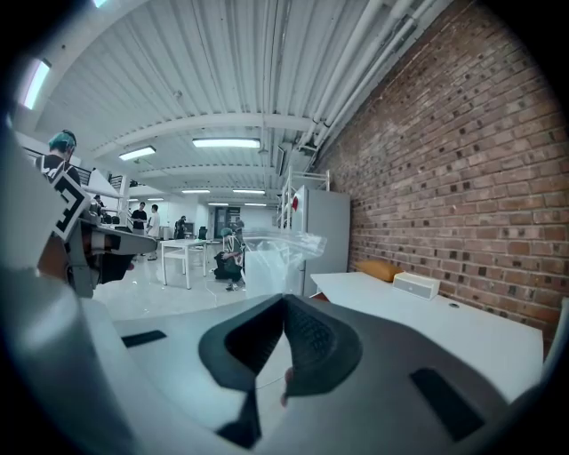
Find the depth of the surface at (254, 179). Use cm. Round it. 411 cm
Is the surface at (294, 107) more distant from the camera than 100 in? no
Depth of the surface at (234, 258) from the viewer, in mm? 2334 mm
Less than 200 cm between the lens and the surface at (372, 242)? yes
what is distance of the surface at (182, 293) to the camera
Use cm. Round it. 165 cm
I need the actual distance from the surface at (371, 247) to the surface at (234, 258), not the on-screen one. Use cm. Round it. 217 cm
